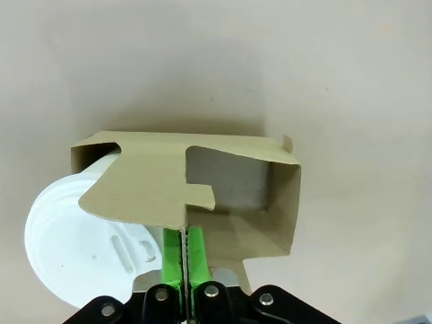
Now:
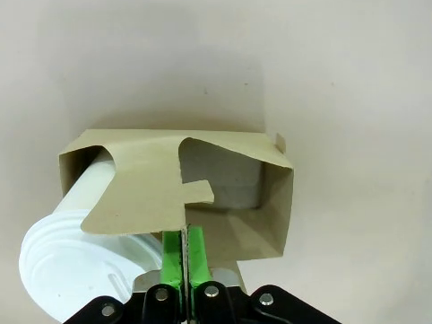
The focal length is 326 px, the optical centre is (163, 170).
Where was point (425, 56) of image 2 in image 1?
[413, 58]
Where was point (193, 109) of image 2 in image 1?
[197, 110]
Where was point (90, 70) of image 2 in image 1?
[99, 73]
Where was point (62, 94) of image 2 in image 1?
[72, 97]
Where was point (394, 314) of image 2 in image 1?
[389, 304]
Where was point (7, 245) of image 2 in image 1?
[15, 244]
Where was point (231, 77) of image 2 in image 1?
[233, 80]
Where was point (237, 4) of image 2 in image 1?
[238, 11]
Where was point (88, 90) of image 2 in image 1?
[97, 92]
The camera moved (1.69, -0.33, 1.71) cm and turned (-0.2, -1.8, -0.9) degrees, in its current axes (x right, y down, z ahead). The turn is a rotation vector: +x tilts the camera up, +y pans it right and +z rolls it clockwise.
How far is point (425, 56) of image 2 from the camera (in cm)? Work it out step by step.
In image 1: (413, 58)
Lens distortion: too large to triangulate
Estimated depth ≈ 26.8 cm
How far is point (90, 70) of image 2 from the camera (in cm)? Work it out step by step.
In image 1: (99, 73)
Lens distortion: too large to triangulate
Estimated depth ≈ 29.3 cm
